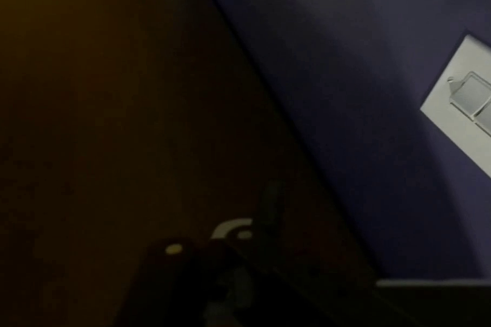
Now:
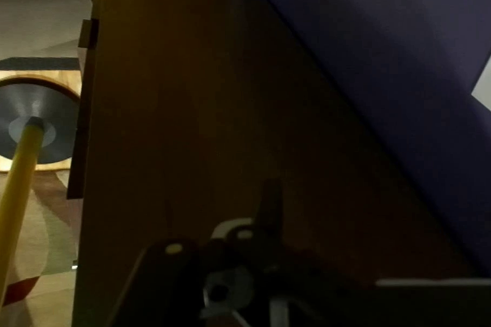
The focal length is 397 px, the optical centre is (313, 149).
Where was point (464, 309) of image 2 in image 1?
on the gripper
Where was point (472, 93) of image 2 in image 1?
[422, 108]
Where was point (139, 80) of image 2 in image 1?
[8, 37]
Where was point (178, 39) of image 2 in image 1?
[83, 4]
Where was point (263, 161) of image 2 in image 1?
[156, 160]
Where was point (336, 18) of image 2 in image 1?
[278, 15]
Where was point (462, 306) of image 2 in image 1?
on the gripper
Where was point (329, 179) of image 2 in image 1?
[240, 192]
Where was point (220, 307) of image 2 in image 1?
on the gripper
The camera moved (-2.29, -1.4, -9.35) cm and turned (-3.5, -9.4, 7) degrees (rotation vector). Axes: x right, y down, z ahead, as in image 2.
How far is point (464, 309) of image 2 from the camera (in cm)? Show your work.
Match in image 1: it moves with the camera, so can't triangulate
Estimated depth ≈ 8.8 cm
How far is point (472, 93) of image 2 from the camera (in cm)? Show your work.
Match in image 1: (422, 108)
Lens distortion: small
Corrected for the turn = (422, 108) rotated by (3.5, 9.4, -7) degrees = (489, 62)
Parallax in y = 62 − 93 = -31 px
Pixels from centre = 62 − 149 = -87 px
Depth = (focal length × move down − pixels from centre × move ahead) / parallax = (397 × (-1.4) − (-87) × (-9.35)) / (-31) = (-555.8 − 813.45) / (-31) = -1369.25 / (-31) = 44.2 cm
